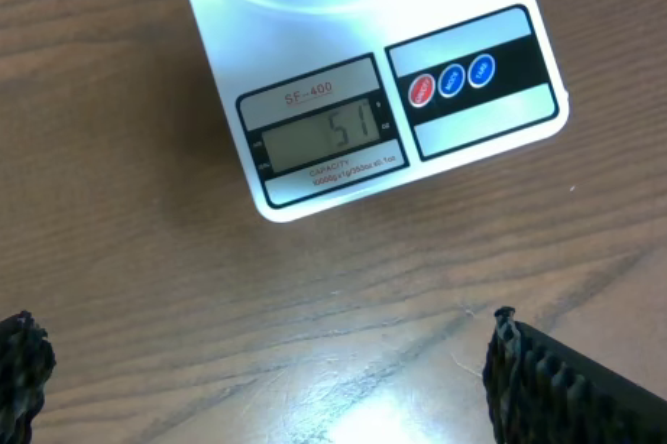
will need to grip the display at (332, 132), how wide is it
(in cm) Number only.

2.0

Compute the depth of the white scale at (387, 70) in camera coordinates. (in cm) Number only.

21.6

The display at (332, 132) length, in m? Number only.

0.051

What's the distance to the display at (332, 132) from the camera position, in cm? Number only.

21.7

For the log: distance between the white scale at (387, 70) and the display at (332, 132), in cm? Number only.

3.8

